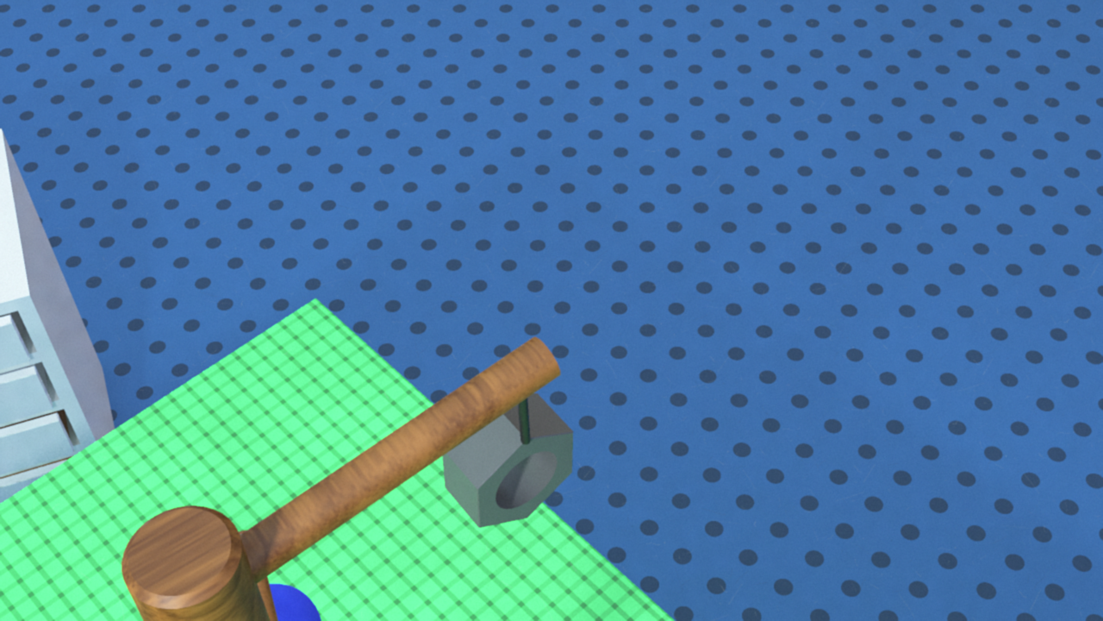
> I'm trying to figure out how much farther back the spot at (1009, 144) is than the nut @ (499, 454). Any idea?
Along the viewing axis, the spot at (1009, 144) lies beyond the nut @ (499, 454) by 175.5 cm.
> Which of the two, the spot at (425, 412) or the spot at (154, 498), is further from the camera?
Of the spot at (425, 412) and the spot at (154, 498), the more remote from the camera is the spot at (154, 498).
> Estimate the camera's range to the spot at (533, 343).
Relative to the camera, the spot at (533, 343) sits at a depth of 35.9 cm.
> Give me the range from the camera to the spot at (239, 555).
Looking through the camera, the spot at (239, 555) is about 32.2 cm away.
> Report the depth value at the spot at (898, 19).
The spot at (898, 19) sits 233.9 cm from the camera.
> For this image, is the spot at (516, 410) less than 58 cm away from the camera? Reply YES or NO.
YES
